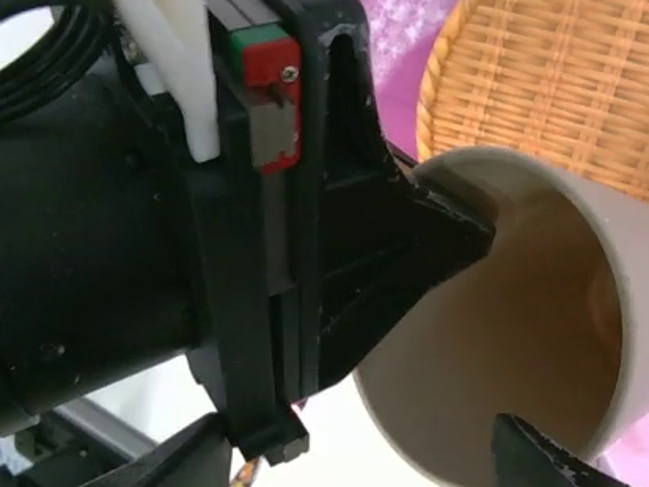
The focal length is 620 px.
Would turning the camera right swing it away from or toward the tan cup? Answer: Toward
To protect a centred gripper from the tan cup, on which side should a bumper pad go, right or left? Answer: Right
